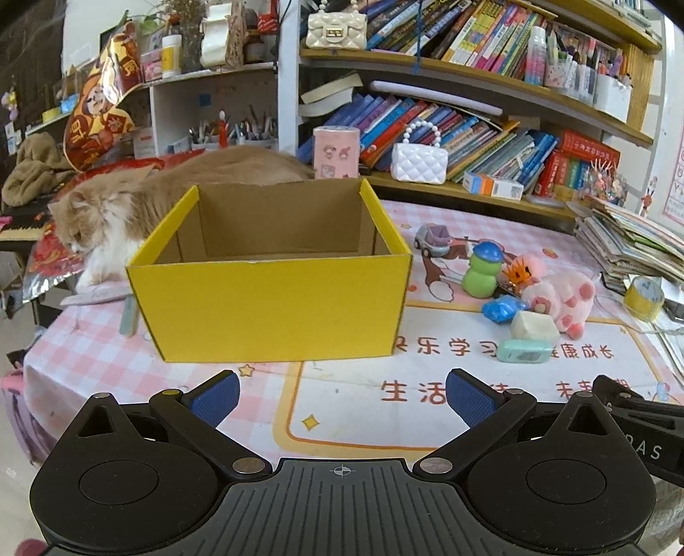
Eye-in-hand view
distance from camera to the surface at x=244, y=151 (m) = 0.545
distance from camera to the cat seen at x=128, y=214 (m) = 0.389
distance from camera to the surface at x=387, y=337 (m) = 0.300
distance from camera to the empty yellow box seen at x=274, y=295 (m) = 0.257
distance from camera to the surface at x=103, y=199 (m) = 0.362
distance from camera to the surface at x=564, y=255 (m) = 0.546
